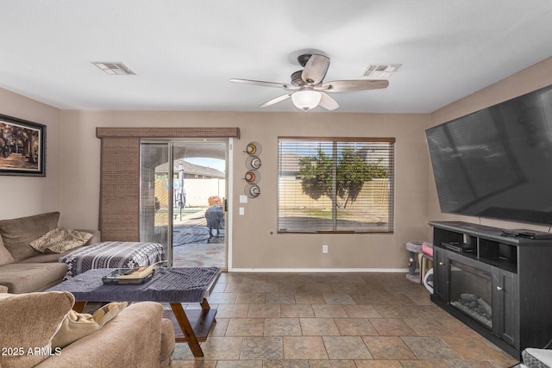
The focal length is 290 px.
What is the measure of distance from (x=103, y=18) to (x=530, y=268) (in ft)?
12.3

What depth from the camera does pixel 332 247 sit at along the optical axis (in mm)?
4602

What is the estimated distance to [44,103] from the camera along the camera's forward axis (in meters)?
4.25

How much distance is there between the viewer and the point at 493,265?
259 cm

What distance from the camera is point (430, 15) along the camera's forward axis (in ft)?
6.63

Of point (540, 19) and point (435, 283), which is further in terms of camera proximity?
point (435, 283)

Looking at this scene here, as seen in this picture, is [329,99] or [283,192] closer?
[329,99]

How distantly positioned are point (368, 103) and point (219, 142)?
91.7 inches

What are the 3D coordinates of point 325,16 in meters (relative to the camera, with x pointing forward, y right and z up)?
(2.04, 0.35, 1.17)

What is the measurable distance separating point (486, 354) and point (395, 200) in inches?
100

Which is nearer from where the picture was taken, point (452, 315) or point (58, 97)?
point (452, 315)

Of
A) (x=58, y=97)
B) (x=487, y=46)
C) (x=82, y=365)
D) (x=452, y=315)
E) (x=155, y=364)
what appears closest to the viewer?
(x=82, y=365)

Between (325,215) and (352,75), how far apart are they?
2280 mm

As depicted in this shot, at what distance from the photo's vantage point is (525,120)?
7.60 ft

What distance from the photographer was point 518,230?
2.52 m

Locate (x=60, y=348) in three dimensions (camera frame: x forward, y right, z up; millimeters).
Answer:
(1192, -884, -677)

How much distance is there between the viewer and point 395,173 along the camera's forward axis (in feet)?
15.3

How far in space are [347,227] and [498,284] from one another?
2302 mm

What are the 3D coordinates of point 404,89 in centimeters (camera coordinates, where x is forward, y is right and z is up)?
(351, 156, 115)

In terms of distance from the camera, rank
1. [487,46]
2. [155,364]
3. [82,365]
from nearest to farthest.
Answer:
[82,365], [155,364], [487,46]

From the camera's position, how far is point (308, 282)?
411cm

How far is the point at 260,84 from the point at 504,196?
248 cm

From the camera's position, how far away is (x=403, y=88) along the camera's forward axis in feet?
11.4
